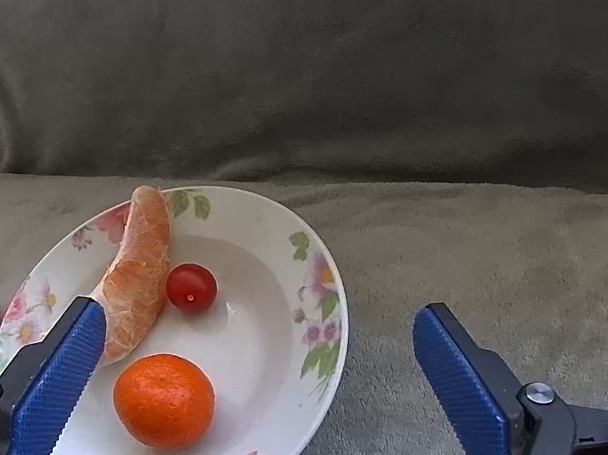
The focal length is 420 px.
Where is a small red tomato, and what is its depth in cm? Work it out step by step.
Location: (191, 287)
Edges: (168, 276), (214, 299)
Apparent size = sqrt((214 - 168)^2 + (299 - 276)^2) = 51 px
Actual size ≈ 2.5 cm
Distance from the camera = focal length * actual size / apparent size = 420 * 2.5 / 51 = 20.6 cm
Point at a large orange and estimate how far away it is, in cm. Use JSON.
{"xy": [165, 400], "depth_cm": 14.1}
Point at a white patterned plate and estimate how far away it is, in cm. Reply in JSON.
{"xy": [271, 345], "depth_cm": 17.5}
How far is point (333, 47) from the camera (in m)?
0.216
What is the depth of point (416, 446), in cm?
13.2
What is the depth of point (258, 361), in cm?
17.4
